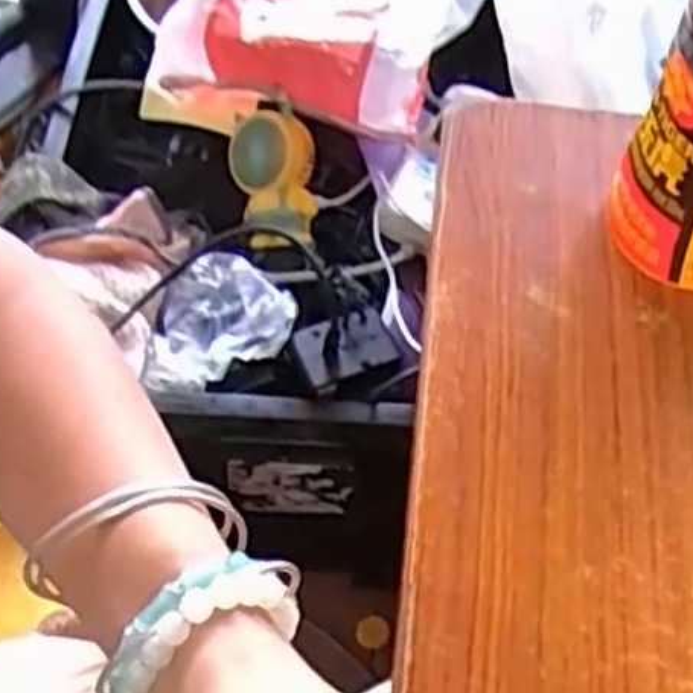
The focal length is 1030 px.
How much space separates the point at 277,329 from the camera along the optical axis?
0.721 meters

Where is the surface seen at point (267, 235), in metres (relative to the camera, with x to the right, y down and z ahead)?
(-0.063, -0.089, 0.818)

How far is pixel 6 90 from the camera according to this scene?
1135 mm

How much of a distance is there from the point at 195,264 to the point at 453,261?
39.1cm

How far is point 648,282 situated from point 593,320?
0.029 m

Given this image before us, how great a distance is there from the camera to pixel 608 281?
1.350 feet

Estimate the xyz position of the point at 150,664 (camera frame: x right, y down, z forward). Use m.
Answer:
(-0.047, 0.076, 0.254)

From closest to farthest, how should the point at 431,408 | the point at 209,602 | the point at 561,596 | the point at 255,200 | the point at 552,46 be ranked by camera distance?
the point at 209,602 → the point at 561,596 → the point at 431,408 → the point at 552,46 → the point at 255,200

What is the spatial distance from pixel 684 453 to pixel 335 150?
22.56 inches

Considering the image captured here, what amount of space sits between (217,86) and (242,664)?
0.657 m

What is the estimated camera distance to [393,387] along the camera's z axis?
0.704 meters

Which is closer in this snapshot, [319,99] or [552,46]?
[552,46]

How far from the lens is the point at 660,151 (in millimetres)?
376

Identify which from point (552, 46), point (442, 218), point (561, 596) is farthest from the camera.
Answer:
point (552, 46)

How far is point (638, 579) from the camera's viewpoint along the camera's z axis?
1.121 feet

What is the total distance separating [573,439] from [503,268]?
3.00 inches

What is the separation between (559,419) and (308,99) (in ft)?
1.593

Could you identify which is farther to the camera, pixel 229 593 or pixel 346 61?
pixel 346 61

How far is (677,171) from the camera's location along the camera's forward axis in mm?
370

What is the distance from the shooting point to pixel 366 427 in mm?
705

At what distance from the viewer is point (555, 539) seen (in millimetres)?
347

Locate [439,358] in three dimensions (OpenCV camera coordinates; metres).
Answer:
(0.035, 0.004, 0.386)
